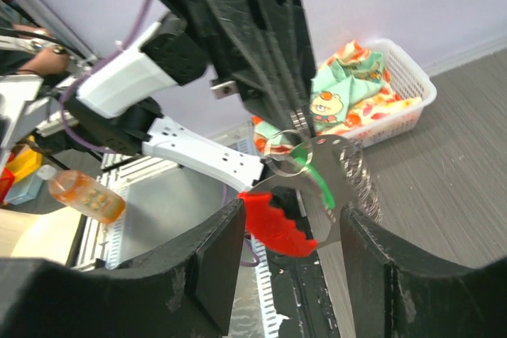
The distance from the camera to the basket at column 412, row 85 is 66.2 cm.
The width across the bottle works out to 7.7 cm.
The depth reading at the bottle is 68.6 cm.
